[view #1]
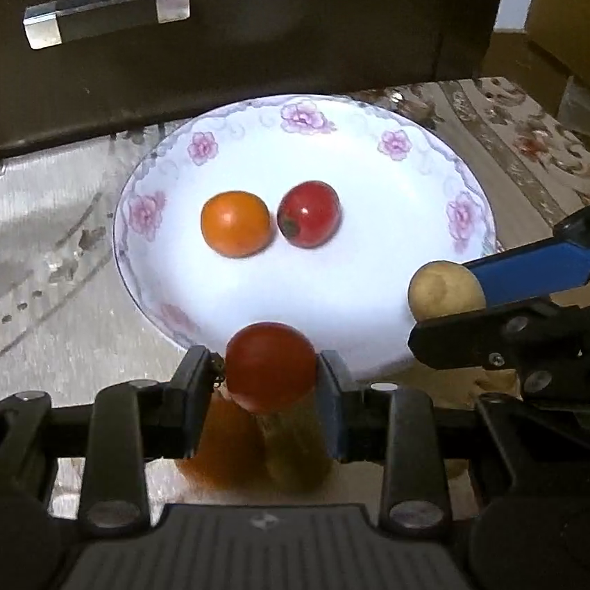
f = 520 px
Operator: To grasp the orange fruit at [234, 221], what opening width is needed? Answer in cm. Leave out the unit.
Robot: 3.3
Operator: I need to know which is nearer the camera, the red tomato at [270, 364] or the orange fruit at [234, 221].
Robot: red tomato
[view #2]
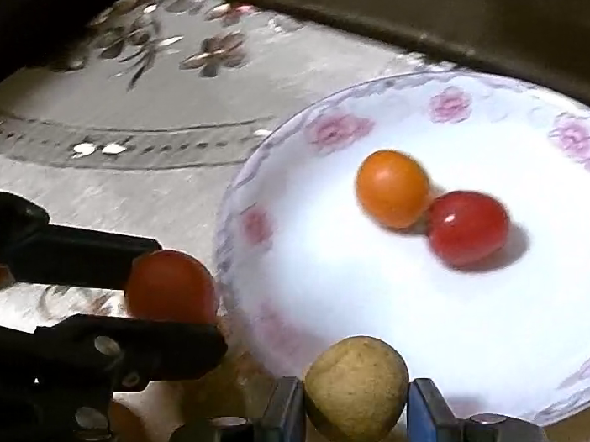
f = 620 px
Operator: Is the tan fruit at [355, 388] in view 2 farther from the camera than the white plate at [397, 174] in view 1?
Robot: no
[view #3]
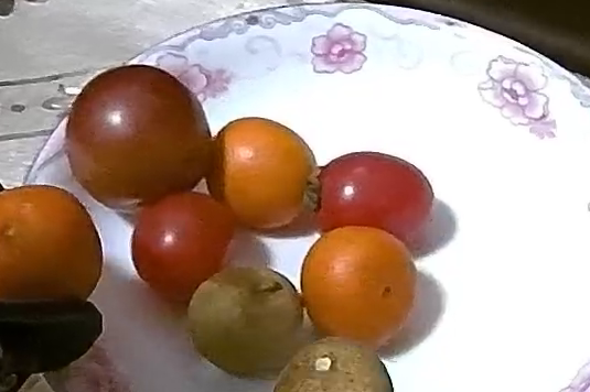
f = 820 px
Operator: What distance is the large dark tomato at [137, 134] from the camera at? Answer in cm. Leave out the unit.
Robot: 21.2
